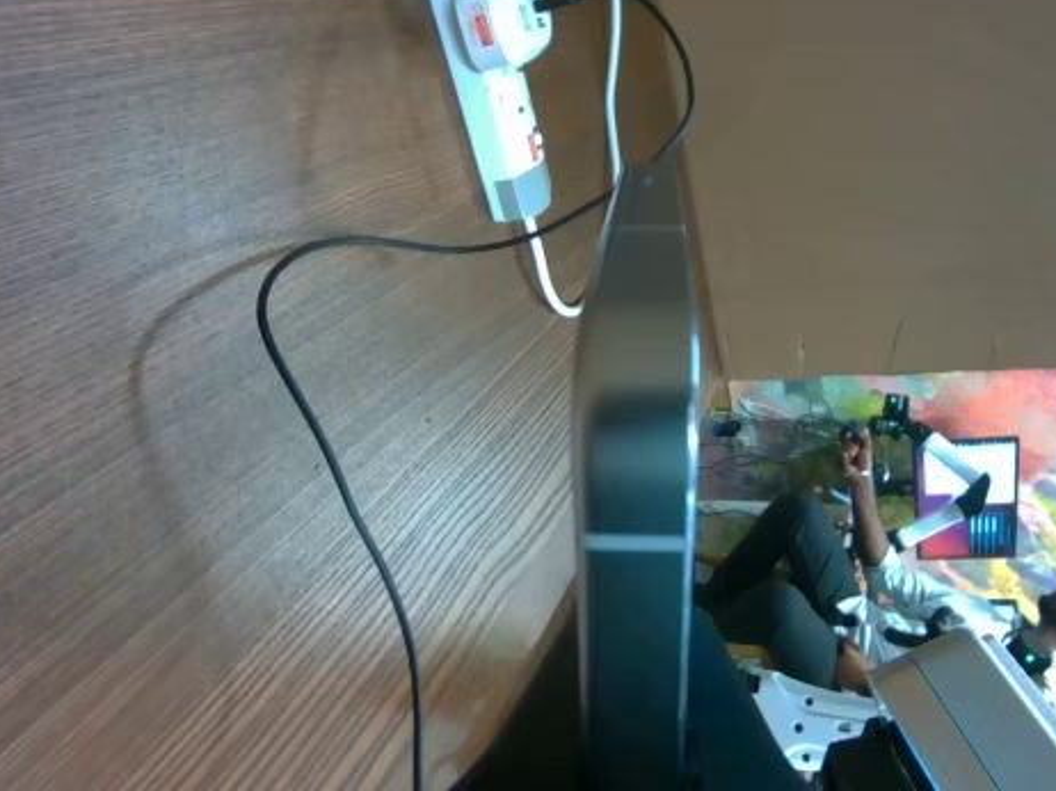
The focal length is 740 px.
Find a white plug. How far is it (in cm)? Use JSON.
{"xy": [506, 28], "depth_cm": 43.9}
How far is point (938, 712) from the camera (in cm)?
13.9
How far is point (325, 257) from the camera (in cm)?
38.4
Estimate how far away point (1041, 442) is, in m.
2.46
